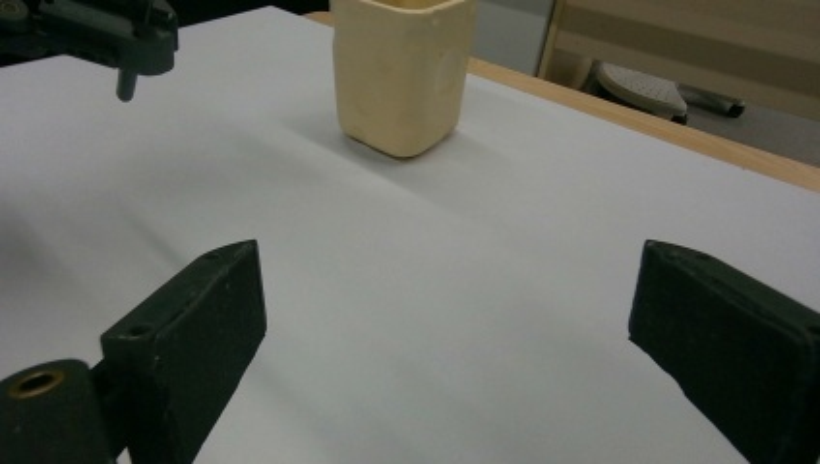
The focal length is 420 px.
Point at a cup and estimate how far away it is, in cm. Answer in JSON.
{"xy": [403, 39], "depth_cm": 25.9}
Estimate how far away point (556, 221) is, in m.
0.282
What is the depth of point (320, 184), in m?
0.299
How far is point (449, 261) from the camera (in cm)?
25.1
